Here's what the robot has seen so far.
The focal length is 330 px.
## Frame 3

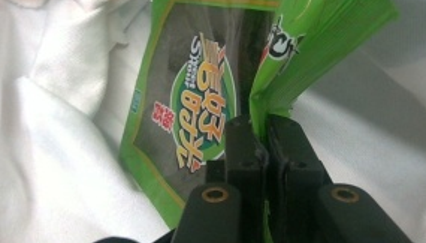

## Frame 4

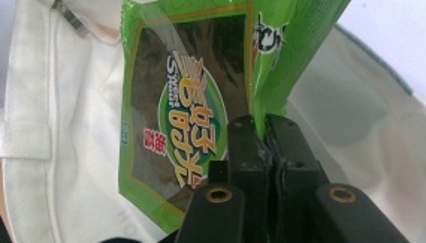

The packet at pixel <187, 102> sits sixteen centimetres from the camera.
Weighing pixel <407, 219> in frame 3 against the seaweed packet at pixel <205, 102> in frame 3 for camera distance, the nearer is the seaweed packet at pixel <205, 102> in frame 3.
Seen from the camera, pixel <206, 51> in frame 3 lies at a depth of thirteen centimetres.
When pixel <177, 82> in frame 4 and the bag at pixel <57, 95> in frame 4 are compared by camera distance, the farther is the bag at pixel <57, 95> in frame 4.
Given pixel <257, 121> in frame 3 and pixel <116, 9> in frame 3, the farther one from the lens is pixel <116, 9> in frame 3.
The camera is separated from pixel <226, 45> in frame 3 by twelve centimetres.
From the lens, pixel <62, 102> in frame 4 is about twenty-five centimetres away.
